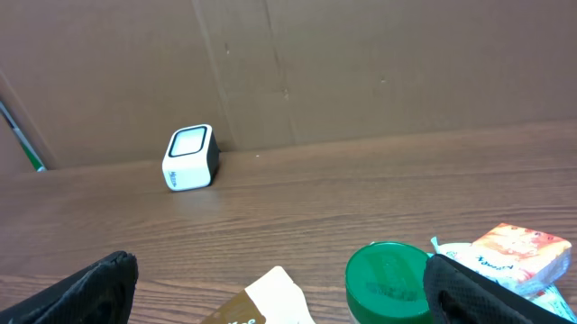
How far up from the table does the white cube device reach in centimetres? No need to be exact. 8 cm
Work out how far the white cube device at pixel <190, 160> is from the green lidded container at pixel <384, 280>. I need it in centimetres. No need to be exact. 43 cm
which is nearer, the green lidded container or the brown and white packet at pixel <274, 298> The green lidded container
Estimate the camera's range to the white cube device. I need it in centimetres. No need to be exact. 54 cm
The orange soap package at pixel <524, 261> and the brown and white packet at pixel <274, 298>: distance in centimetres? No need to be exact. 21 cm
